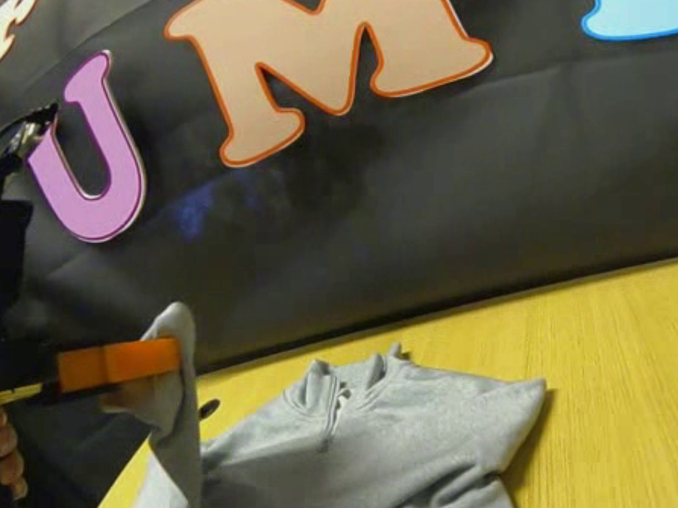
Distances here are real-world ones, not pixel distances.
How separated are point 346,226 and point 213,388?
1.391 ft

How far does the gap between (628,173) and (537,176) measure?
0.377ft

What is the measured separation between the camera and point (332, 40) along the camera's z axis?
1.959 ft

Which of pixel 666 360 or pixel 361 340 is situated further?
pixel 361 340

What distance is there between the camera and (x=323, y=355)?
755 millimetres

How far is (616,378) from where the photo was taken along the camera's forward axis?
38.4 cm

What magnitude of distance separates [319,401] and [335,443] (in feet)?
0.327

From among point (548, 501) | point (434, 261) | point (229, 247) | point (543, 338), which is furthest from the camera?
point (229, 247)

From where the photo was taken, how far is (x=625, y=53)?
481mm

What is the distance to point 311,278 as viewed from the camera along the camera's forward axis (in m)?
0.736

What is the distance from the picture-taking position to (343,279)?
72.0 centimetres

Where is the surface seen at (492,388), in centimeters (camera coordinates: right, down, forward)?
(14.8, 15.0, 44.2)

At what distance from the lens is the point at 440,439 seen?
0.395 meters

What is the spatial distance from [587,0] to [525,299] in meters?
0.472

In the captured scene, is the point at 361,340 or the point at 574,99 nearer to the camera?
the point at 574,99

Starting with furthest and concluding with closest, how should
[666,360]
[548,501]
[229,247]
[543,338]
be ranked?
[229,247], [543,338], [666,360], [548,501]

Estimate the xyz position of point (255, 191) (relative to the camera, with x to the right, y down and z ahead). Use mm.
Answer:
(-127, -104, 706)

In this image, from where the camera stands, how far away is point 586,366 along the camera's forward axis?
0.426 m

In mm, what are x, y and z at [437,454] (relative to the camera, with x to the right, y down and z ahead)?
(73, 183, 359)

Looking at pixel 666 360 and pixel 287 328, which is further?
pixel 287 328

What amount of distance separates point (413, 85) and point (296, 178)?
0.207 m

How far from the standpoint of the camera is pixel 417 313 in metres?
0.722

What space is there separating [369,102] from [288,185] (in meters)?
0.167
